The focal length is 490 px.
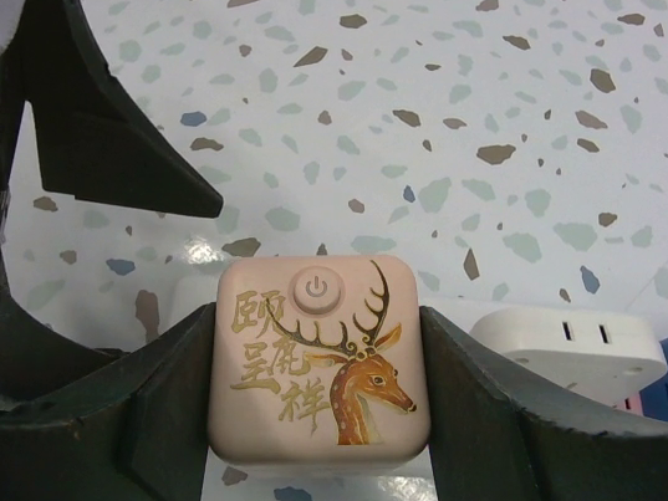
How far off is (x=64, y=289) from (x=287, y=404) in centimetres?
18.5

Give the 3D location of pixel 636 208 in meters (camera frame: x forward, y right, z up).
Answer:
(0.288, 0.177, 0.025)

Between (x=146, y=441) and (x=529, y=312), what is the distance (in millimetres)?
130

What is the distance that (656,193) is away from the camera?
293 millimetres

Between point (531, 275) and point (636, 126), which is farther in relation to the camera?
point (636, 126)

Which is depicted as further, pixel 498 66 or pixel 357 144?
pixel 498 66

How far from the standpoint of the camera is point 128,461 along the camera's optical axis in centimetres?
7.9

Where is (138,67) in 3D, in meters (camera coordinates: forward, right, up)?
(0.318, -0.128, 0.120)

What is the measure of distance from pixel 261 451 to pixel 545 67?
0.321 meters

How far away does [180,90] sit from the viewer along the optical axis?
1.022 feet

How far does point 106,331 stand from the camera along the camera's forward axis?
24.2 centimetres

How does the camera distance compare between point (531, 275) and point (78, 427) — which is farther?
point (531, 275)

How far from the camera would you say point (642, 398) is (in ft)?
0.684

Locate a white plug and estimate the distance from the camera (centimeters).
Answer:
[569,342], 16.1 centimeters

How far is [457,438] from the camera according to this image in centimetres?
10.4

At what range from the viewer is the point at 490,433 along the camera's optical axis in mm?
82

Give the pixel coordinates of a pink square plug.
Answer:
(317,352)

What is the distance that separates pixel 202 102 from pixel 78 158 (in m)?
0.130

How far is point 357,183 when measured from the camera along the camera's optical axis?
0.287 meters
